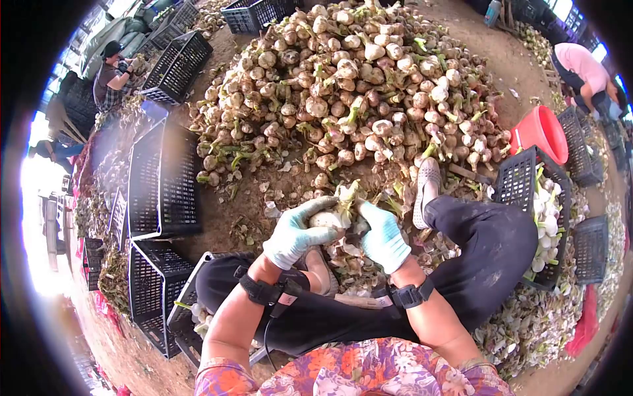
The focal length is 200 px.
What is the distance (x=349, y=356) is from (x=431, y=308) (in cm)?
13.9

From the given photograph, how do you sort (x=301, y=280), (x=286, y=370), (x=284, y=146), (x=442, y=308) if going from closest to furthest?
(x=286, y=370) → (x=442, y=308) → (x=301, y=280) → (x=284, y=146)

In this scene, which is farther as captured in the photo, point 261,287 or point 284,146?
point 284,146

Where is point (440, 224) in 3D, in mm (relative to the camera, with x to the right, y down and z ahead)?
(264, 50, 458)

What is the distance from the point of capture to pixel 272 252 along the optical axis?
0.891ft

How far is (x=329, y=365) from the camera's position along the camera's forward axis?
0.689 feet

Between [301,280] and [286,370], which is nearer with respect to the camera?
[286,370]

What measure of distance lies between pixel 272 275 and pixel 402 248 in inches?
7.65

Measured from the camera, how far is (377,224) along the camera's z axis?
0.29 meters

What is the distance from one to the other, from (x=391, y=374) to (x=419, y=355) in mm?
52

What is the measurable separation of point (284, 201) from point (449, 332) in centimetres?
59.3

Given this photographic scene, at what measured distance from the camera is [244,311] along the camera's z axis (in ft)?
0.81

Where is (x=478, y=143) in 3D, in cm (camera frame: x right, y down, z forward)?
(50.2, -21.1, 56.0)

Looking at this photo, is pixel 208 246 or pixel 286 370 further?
pixel 208 246

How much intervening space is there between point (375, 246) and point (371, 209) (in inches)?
2.14

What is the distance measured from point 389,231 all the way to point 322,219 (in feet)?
0.33

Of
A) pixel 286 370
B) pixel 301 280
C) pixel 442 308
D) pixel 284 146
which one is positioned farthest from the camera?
pixel 284 146

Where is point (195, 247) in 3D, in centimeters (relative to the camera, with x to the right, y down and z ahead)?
(-55.8, 17.3, 66.0)

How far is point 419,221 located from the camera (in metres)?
0.58

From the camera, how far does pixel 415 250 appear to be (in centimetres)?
62.7

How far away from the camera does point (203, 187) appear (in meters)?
0.69

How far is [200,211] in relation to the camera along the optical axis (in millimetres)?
678

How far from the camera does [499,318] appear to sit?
0.45m
